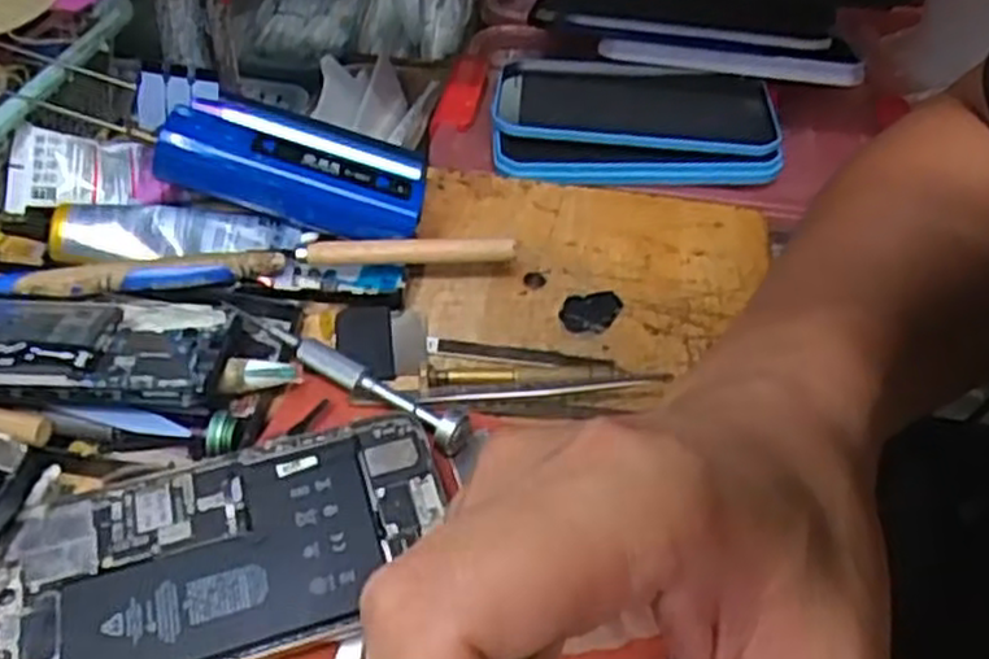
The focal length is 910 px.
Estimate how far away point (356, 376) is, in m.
0.376
